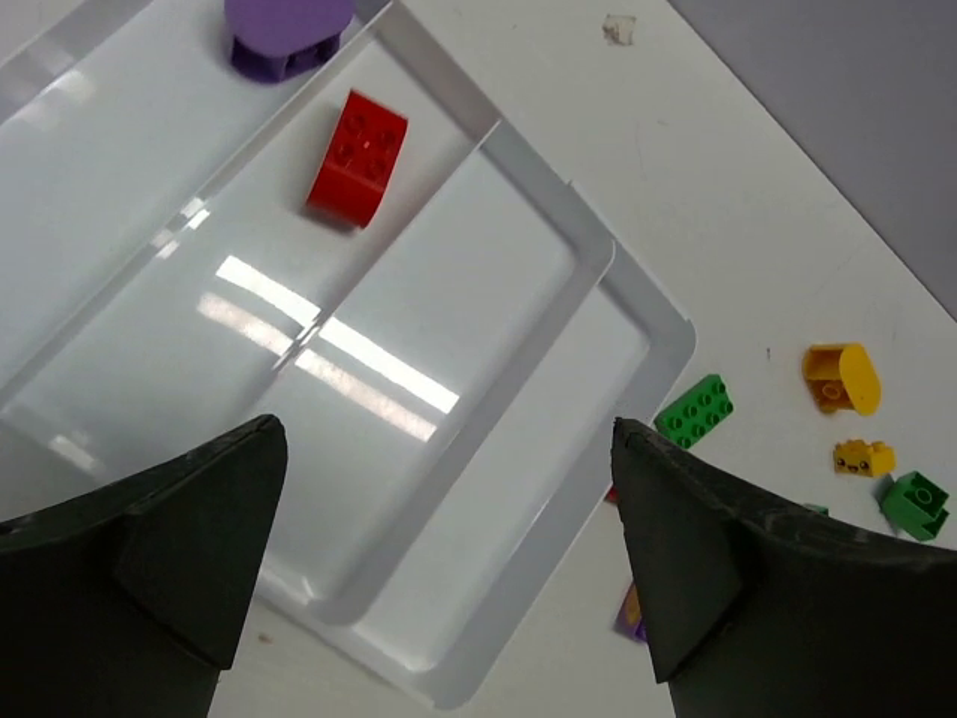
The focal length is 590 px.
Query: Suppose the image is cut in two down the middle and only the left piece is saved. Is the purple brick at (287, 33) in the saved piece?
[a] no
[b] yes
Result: [b] yes
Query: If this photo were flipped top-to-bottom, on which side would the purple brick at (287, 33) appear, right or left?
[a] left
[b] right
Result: [a] left
